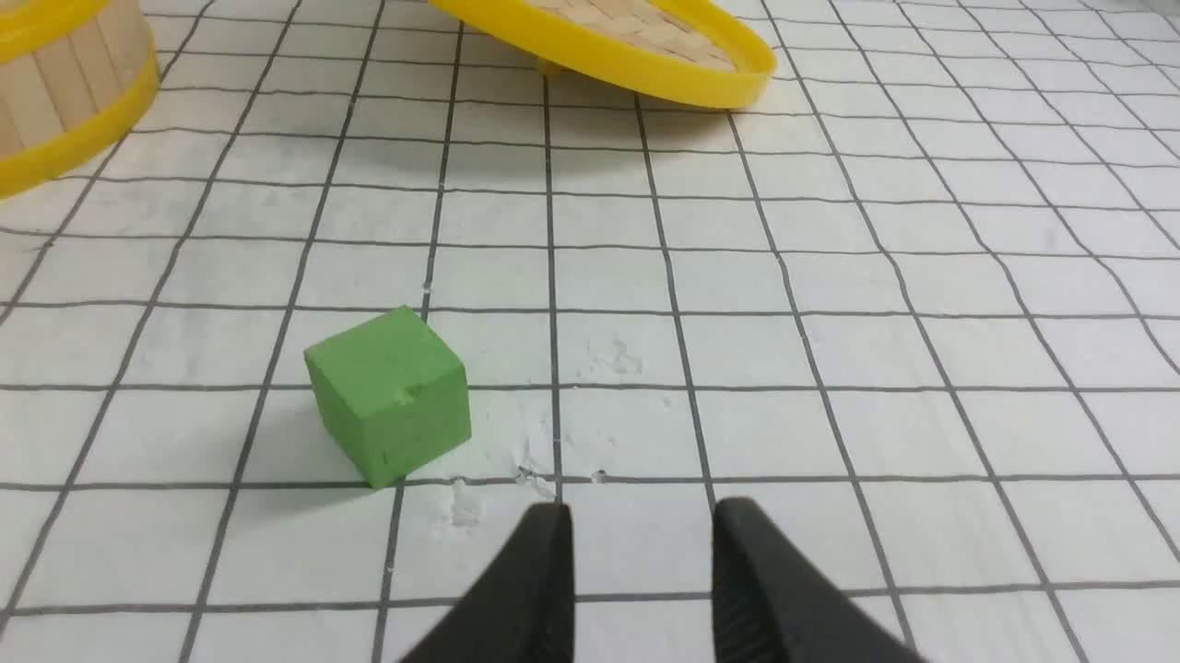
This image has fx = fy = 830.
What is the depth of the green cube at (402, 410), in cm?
23.6
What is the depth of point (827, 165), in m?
0.379
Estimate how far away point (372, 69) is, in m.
0.418
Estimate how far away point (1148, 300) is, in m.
0.324
